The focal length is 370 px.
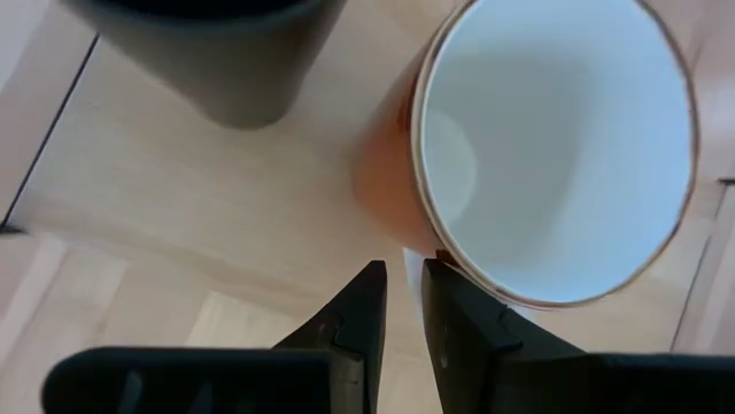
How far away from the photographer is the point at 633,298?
0.272m

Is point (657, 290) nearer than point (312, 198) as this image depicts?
No

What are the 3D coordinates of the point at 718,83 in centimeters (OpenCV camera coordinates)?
(30.9, -11.3, 32.8)

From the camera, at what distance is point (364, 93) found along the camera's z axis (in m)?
0.203

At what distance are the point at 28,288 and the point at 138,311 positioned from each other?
0.189ft

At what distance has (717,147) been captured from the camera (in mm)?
328

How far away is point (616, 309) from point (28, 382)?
37.7cm

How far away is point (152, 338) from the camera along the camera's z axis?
0.225 m

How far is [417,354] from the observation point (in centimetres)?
26.2

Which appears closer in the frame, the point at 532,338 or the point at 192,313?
the point at 532,338

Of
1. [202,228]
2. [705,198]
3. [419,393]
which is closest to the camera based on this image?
[202,228]

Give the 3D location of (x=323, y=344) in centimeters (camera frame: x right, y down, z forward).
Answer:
(-0.8, 2.1, 5.9)

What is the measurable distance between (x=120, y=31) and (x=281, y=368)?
8.0cm

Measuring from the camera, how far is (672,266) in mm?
288

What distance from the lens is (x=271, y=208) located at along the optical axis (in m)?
0.198

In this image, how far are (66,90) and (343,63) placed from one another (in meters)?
0.160

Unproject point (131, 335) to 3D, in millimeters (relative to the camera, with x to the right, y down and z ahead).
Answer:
(-145, 75, 222)

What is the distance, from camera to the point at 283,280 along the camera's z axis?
0.201 meters

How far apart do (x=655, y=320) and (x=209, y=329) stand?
320mm

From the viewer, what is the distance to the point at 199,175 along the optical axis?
0.618ft

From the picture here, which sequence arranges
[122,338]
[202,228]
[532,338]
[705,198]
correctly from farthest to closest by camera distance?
[705,198] → [122,338] → [202,228] → [532,338]

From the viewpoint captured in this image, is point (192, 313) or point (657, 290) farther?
point (657, 290)

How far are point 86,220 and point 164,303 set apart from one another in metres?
0.073
